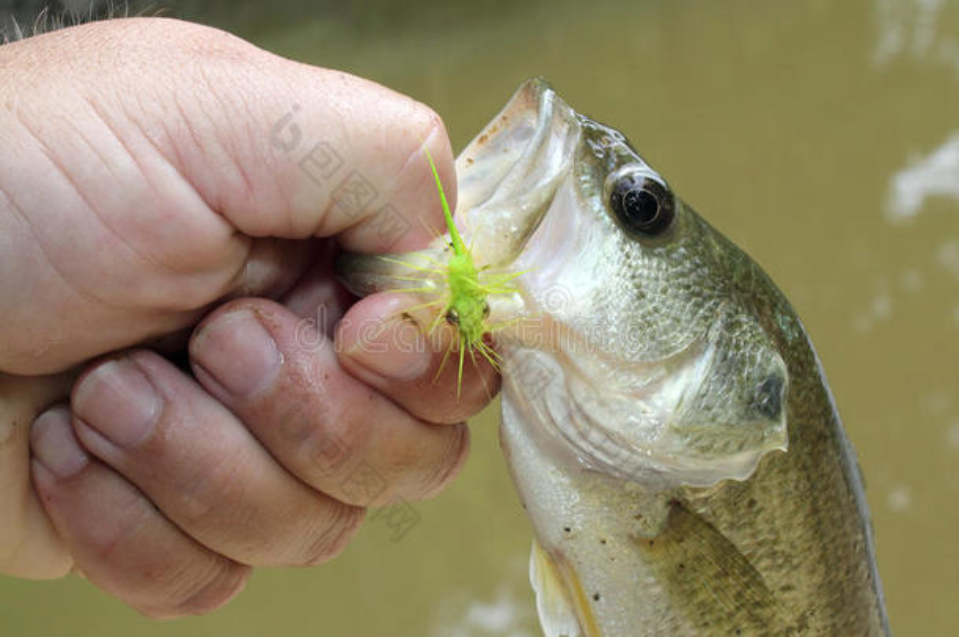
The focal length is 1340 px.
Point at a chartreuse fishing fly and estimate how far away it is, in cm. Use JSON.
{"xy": [461, 291], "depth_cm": 23.3}
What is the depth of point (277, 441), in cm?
26.3
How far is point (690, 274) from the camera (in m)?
0.25
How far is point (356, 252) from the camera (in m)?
0.25
